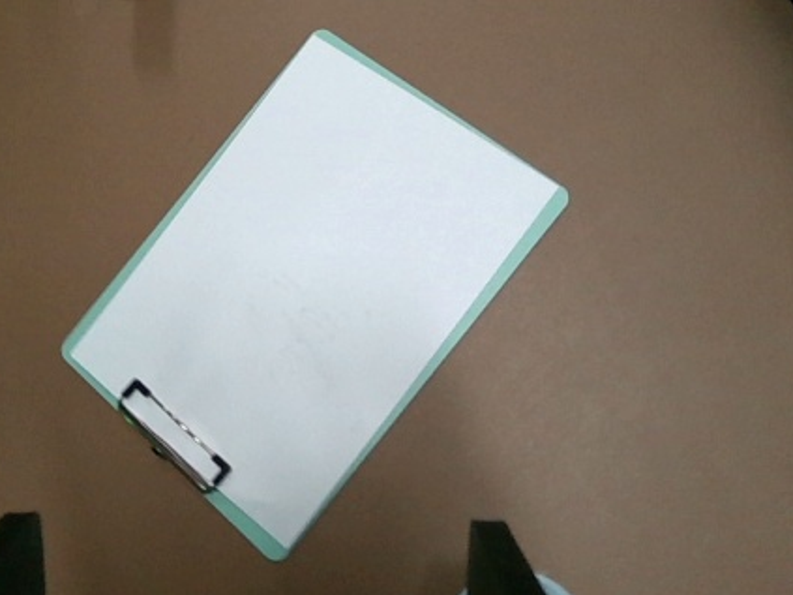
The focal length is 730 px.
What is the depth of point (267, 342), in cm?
50.1
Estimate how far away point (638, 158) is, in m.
0.470
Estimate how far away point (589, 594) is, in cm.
42.8
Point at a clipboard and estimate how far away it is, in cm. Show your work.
Pixel: (357, 222)
Edges: (168, 457), (447, 111)
Span in the image = sqrt((447 - 168)^2 + (457 - 111)^2) = 444 px
Actual span ≈ 30.6 cm
Distance = focal length * actual span / span in the image = 730 * 30.6 / 444 = 50.3 cm
